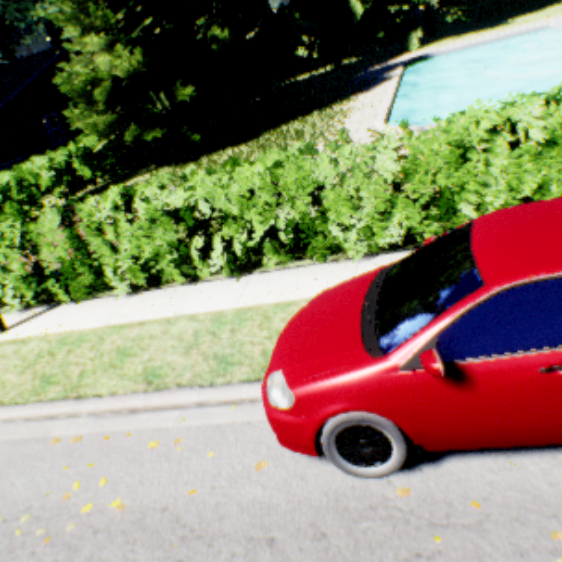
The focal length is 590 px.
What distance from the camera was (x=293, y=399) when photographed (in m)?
5.08

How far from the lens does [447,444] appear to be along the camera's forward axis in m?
4.84

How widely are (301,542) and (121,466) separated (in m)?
2.36

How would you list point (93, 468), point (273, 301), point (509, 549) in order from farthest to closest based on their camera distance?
point (273, 301)
point (93, 468)
point (509, 549)

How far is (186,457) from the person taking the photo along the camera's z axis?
242 inches

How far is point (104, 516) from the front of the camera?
5678 mm

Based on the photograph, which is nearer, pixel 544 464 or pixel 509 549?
pixel 509 549

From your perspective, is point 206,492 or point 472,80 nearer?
point 206,492

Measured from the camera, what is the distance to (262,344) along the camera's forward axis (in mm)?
7560

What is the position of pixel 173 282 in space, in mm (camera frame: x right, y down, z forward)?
(-1871, 1, 10392)

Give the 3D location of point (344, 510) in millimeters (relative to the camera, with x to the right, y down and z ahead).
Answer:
(511, 1834, 4942)

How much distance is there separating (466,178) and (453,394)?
14.9ft

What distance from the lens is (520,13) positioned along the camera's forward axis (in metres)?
40.5

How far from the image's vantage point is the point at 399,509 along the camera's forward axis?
4.80 meters

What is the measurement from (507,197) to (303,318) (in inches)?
159

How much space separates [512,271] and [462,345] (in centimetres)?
66

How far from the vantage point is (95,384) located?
7.80 meters

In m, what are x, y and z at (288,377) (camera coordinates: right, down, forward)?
(0.07, 0.81, 5.20)

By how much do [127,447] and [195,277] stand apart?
4.28m

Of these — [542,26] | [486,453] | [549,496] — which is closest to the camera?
[549,496]

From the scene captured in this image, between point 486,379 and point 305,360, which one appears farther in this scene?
point 305,360

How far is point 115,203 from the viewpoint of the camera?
10119 millimetres

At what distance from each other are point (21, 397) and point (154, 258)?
303cm
